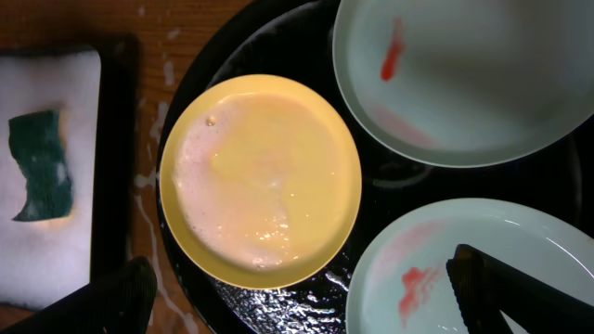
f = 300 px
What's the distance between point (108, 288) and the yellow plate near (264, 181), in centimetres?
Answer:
20.1
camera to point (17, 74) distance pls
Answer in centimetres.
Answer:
33.3
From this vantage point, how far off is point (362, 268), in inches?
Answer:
9.3
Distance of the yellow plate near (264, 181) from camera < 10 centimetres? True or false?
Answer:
False.
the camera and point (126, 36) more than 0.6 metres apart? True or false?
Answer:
False.
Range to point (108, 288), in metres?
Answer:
0.074
